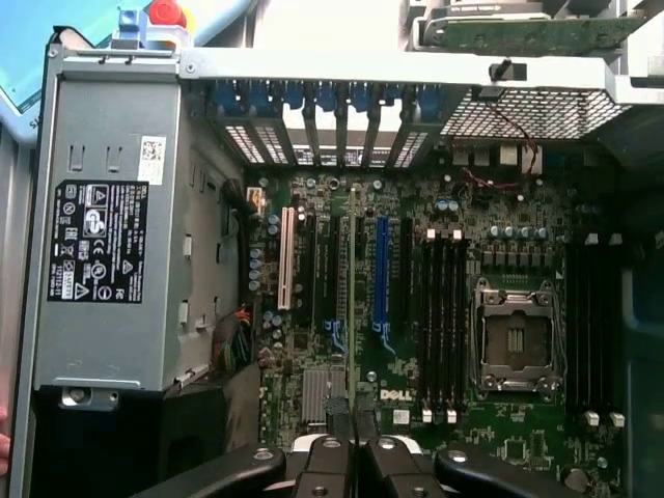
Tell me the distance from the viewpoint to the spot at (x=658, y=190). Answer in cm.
31.1 cm
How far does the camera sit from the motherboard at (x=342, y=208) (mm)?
360 mm
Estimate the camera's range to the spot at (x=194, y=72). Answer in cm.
21.4 cm
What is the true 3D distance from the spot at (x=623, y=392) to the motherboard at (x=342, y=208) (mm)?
283 mm
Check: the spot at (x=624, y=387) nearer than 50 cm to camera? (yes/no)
Yes
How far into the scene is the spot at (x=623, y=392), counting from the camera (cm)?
33.9 cm
